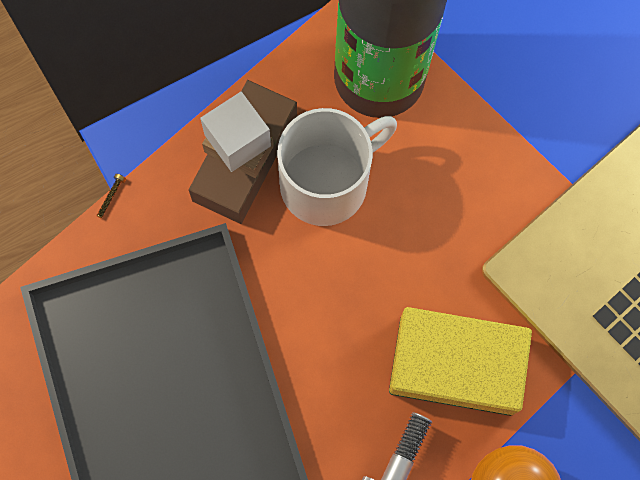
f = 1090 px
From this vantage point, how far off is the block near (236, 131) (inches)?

~36.2 inches

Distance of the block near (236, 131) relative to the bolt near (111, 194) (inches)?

~6.2 inches

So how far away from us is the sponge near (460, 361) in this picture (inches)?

~36.9 inches

